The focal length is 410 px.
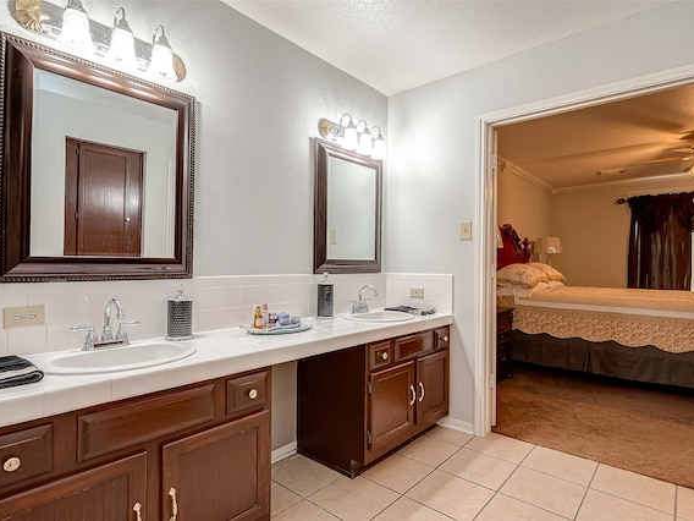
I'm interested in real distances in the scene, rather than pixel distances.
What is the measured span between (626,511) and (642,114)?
3.18 m

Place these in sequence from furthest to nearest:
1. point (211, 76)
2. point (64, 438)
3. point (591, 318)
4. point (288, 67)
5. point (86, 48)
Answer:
point (591, 318) > point (288, 67) > point (211, 76) > point (86, 48) > point (64, 438)

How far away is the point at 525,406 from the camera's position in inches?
128

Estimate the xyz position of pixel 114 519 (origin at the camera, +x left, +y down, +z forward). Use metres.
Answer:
(0.69, 0.77, 1.22)

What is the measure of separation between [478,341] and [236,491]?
180 cm

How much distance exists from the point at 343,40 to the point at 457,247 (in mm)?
1500

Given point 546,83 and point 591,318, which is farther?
point 591,318

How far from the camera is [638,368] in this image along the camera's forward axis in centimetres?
368

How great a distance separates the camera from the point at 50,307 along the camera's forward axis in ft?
5.03

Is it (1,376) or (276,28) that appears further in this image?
(276,28)

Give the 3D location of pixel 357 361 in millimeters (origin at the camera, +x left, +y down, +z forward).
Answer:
(-55, 529, 2141)

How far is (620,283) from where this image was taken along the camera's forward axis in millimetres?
6448

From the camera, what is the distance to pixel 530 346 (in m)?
4.23

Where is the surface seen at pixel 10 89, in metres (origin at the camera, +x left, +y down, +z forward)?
(1.19, -0.60, 1.44)

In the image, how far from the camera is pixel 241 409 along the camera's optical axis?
60.7 inches

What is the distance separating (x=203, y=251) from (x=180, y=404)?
2.79 feet

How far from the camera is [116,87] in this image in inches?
67.0

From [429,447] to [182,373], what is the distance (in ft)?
5.84

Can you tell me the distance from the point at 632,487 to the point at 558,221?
574 cm

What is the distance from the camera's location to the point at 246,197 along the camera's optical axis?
2201mm

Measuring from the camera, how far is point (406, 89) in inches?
122

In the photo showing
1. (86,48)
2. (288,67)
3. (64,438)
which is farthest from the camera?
(288,67)

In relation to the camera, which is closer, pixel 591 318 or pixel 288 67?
pixel 288 67
